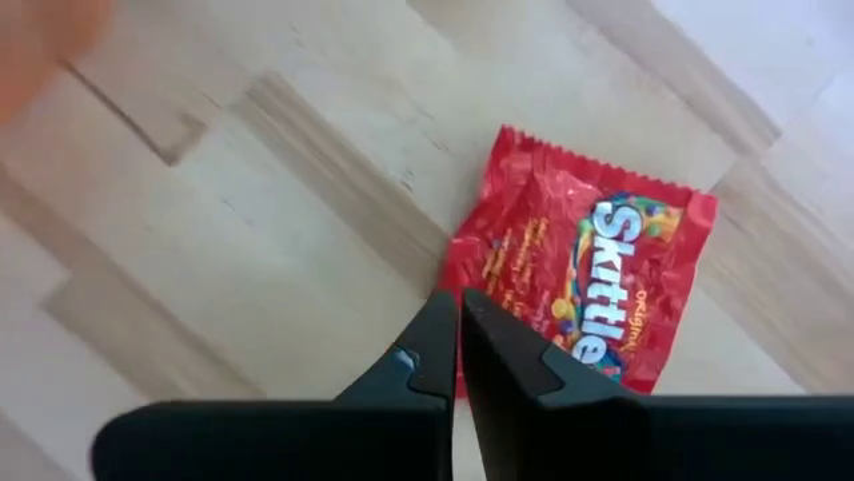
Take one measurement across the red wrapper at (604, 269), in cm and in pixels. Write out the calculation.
Actual size ≈ 7.3 cm
Edge pixels: (464, 222), (687, 297)
Size in pixels = sqrt((687 - 464)^2 + (297 - 222)^2) = 235 px
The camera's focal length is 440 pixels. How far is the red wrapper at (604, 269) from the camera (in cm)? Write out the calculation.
Depth = focal length * actual size / size in pixels = 440 * 7.3 / 235 = 13.7 cm
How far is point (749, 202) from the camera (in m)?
0.141
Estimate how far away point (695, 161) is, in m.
0.140
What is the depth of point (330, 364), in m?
0.134
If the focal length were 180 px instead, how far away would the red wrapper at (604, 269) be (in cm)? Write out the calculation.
Depth = focal length * actual size / size in pixels = 180 * 7.3 / 235 = 5.6 cm
